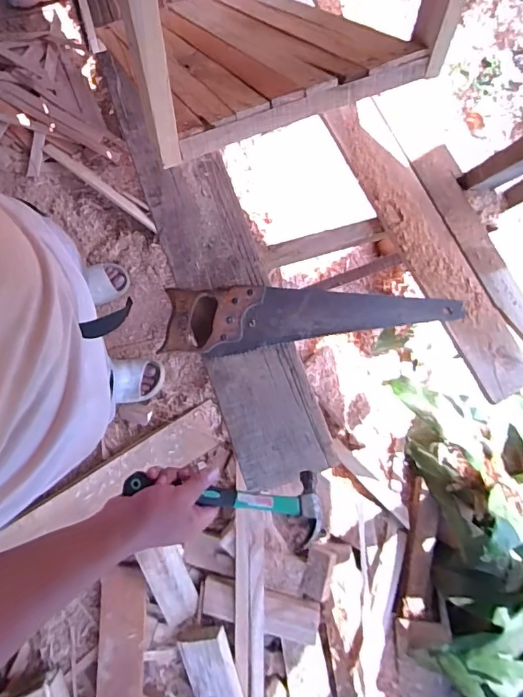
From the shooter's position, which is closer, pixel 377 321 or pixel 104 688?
pixel 377 321

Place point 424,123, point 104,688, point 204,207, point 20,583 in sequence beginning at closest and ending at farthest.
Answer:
point 20,583, point 204,207, point 104,688, point 424,123

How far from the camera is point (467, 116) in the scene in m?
2.17

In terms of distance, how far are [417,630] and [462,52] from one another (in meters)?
2.20

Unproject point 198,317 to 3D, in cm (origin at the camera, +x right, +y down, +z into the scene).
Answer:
(-10.8, -5.9, 77.4)

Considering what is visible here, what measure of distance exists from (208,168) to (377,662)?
3.988 feet

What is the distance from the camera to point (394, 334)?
4.354 ft

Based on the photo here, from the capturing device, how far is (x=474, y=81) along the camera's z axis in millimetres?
2113

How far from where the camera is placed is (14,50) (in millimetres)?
1316

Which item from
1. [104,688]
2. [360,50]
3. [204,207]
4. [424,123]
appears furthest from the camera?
[424,123]

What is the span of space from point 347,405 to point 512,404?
0.42 m

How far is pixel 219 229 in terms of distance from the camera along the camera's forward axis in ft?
2.61

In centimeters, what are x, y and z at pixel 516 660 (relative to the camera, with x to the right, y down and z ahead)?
(51.5, 62.9, 121.1)

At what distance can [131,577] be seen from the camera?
1.36 m

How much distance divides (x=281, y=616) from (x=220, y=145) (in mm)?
1225

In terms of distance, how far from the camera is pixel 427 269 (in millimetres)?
862

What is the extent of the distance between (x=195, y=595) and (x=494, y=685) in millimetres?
677

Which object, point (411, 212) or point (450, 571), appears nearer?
point (411, 212)

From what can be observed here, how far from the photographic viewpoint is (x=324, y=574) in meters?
1.31

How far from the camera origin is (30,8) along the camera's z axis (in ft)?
4.43

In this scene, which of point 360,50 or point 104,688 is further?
point 104,688

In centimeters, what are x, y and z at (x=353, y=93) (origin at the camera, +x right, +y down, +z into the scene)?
(9.8, -28.1, 49.5)

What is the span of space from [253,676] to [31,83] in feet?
5.97
